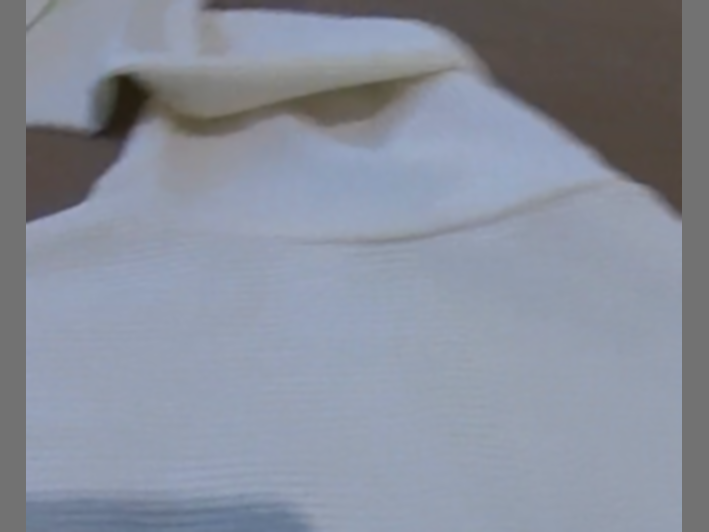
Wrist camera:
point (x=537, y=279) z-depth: 19.9 cm
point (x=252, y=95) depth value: 26.3 cm
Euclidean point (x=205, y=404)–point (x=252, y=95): 13.0 cm
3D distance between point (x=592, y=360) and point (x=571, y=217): 5.5 cm
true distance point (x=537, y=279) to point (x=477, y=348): 3.1 cm
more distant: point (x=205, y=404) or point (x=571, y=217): point (x=571, y=217)
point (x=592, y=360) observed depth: 17.8 cm
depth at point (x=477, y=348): 18.2 cm
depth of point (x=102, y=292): 20.7 cm
